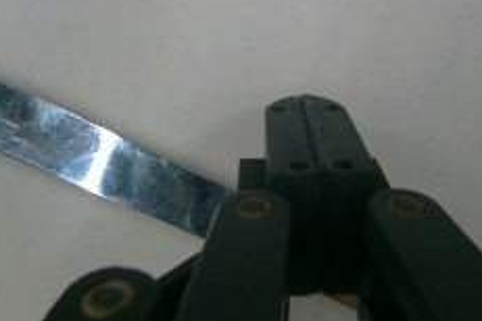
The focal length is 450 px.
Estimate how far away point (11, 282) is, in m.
0.11
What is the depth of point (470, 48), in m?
0.12
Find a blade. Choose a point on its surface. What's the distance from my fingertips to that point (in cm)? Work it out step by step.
Where the fingertips would meet: at (303, 132), depth ≈ 11.4 cm
Blade: at (19, 132), depth ≈ 11.2 cm
Ahead = object depth - fingertip depth = 11.2 - 11.4 = -0.2 cm
Right of the fingertips ≈ -7.1 cm
Down from the fingertips ≈ 0.0 cm
Distance = √(ahead² + right² + down²) = √((-0.2)² + (-7.1)² + 0.0²) = 7.1 cm
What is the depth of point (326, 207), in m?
0.08
